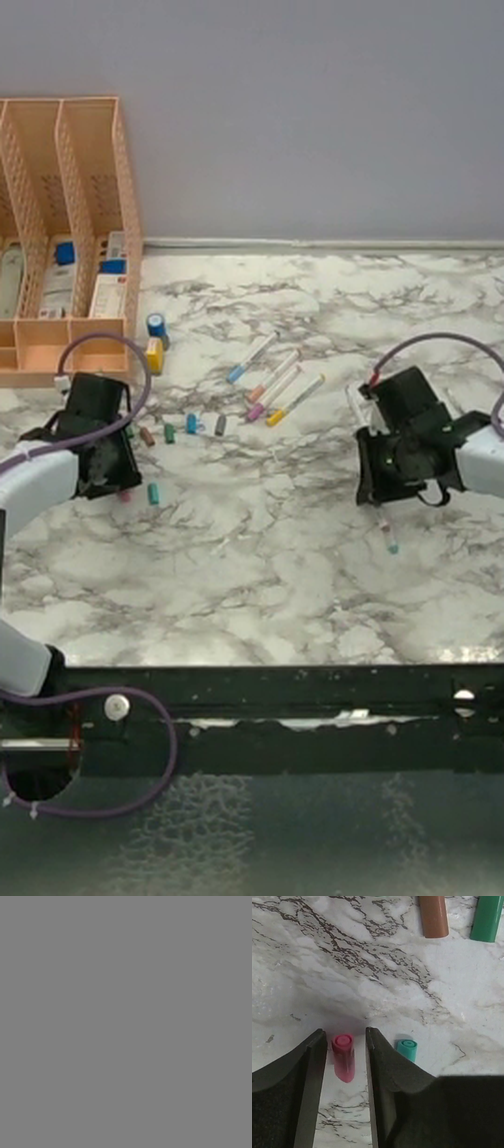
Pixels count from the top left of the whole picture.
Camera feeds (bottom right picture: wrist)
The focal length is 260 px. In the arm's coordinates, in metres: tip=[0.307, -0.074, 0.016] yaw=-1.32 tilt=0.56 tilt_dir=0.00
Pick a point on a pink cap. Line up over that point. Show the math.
Pink cap: pixel (343, 1056)
Where the gripper would land: (345, 1033)
Gap right in the image: about -0.003 m
Gap up in the image: about -0.007 m
Image right, in the arm's axes = (cos(yaw), sin(yaw)) = (cos(-1.32), sin(-1.32)) = (0.248, -0.969)
Image up, in the arm's axes = (-sin(yaw), cos(yaw)) = (0.969, 0.248)
Move = gap right * image right + gap up * image up = -0.003 * (0.248, -0.969) + (-0.007) * (0.969, 0.248) = (-0.008, 0.001) m
New position = tip + move = (0.307, -0.074) + (-0.008, 0.001) = (0.299, -0.073) m
Length of the move = sqrt((-0.008)^2 + 0.001^2) = 0.008 m
Already lined up (within 0.02 m)? 0.008 < 0.02, so yes
